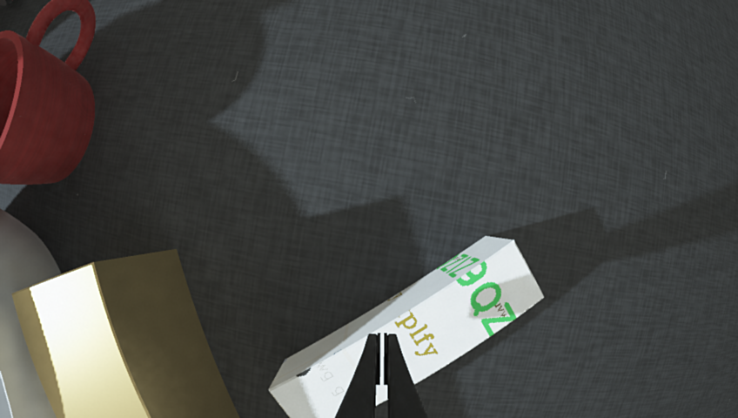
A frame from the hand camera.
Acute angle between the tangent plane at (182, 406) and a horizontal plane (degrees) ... 90
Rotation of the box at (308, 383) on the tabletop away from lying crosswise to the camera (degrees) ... 32
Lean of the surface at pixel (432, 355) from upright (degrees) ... 90
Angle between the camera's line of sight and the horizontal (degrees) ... 88
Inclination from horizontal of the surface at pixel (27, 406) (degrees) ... 84
